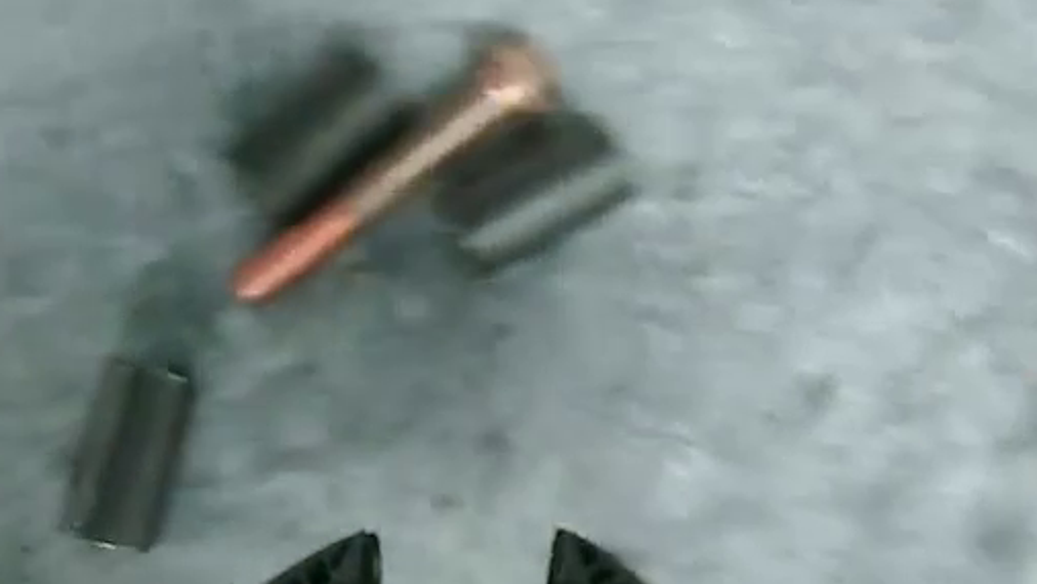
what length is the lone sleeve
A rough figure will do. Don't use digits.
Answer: Thirty-six millimetres
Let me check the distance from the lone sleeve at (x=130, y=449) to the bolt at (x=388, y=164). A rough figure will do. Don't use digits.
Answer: Seventy-three millimetres
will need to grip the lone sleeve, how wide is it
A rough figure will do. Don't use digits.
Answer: Eighteen millimetres
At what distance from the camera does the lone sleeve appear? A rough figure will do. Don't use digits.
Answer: One hundred seventy-three millimetres
